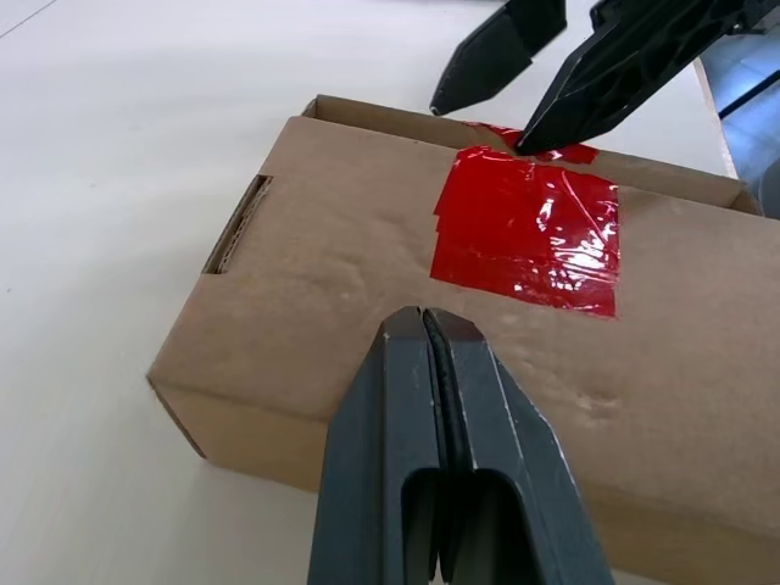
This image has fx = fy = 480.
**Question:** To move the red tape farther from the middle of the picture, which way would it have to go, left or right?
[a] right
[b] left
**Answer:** a

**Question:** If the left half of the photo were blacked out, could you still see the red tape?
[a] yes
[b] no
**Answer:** a

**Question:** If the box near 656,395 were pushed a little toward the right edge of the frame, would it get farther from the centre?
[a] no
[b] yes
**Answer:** b

